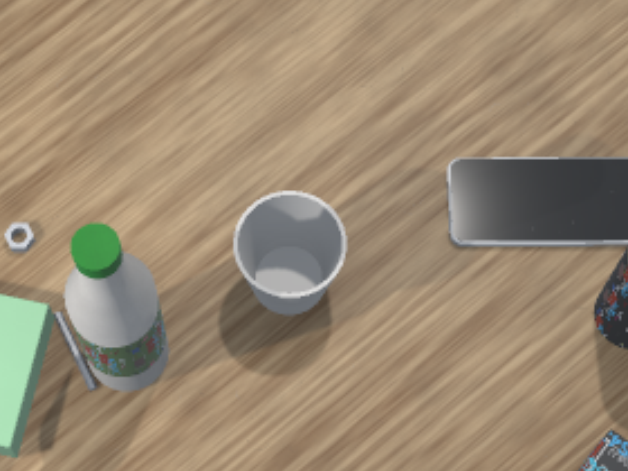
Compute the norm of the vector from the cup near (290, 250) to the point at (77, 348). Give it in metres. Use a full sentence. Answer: The cup near (290, 250) and the point at (77, 348) are 0.17 m apart.
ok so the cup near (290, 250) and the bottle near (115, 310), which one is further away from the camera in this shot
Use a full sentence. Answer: Between the cup near (290, 250) and the bottle near (115, 310), the more distant from the lens is the cup.
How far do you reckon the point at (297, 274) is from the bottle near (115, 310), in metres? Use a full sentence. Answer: The point at (297, 274) and the bottle near (115, 310) sit about 0.21 m from each other.
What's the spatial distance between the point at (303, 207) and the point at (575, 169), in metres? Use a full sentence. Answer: The Euclidean distance from the point at (303, 207) to the point at (575, 169) measures 0.21 m.
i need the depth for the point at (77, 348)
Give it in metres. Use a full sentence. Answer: Looking through the camera, the point at (77, 348) is about 1.20 m away.
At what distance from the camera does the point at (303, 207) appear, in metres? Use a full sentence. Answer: Judging by eye, the point at (303, 207) is 1.18 m from the camera.
